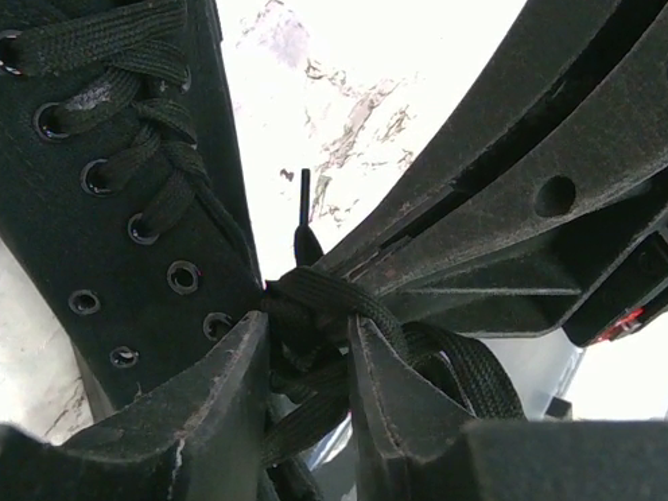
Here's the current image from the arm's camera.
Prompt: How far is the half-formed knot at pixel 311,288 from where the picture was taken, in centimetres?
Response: Close to 15 centimetres.

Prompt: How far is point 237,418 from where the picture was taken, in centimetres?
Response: Close to 10 centimetres.

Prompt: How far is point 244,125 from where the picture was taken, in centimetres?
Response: Close to 23 centimetres.

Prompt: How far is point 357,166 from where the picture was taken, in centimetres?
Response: Close to 30 centimetres.

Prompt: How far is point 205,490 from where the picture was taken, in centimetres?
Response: Close to 7 centimetres.

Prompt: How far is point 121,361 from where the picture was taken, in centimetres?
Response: Close to 16 centimetres.

